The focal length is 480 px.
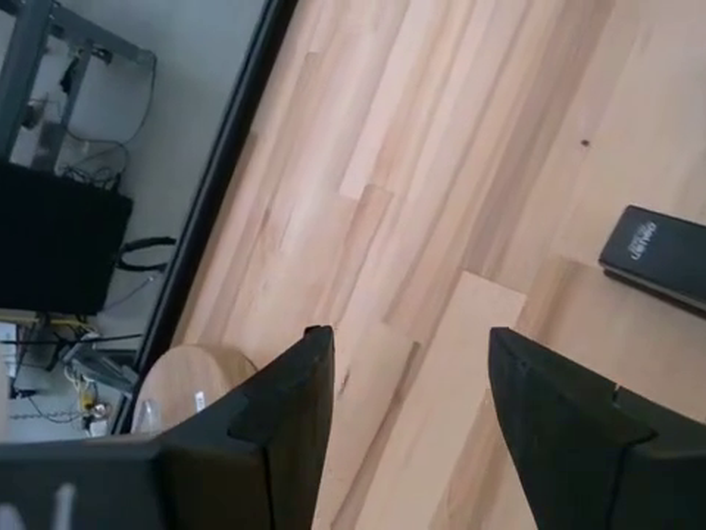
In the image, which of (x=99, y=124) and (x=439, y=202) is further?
(x=99, y=124)

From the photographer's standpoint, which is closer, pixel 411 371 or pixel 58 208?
pixel 411 371

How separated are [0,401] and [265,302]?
0.605ft

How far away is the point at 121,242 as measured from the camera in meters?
2.372

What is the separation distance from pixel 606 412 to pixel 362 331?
0.258 meters

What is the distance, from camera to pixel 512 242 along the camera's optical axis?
0.871ft

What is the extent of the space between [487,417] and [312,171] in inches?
8.84

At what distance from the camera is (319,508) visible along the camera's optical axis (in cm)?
31.5

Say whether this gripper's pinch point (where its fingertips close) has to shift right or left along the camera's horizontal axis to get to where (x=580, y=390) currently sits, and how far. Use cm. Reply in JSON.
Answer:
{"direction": "right", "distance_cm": 2.1}

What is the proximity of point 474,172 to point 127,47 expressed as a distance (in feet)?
8.973

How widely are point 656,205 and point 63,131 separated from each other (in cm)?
287.3

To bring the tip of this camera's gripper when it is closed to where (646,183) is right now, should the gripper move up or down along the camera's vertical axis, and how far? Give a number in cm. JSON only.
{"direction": "up", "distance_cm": 6.1}

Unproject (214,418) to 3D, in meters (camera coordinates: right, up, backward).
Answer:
(-0.019, -0.021, -0.065)

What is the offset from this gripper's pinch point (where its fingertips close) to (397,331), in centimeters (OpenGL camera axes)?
(1.4, -2.2, -19.3)

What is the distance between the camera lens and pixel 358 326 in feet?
1.058

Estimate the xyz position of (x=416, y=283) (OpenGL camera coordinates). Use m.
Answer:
(0.041, -0.012, -0.300)

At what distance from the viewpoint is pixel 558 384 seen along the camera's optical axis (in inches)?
2.93

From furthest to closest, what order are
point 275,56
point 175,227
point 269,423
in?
point 175,227 > point 275,56 > point 269,423

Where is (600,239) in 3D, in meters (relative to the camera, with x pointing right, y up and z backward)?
(0.126, 0.013, -0.237)

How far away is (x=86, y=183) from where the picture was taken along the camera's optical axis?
7.548ft

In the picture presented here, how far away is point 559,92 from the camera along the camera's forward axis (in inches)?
10.38

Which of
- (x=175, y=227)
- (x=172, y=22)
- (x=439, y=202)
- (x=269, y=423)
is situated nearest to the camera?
(x=269, y=423)

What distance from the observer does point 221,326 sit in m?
0.414

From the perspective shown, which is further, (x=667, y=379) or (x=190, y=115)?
(x=190, y=115)

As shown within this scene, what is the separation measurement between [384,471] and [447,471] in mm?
43

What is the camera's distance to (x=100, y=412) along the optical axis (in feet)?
7.237

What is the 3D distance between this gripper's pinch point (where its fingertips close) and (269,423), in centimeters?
5.2
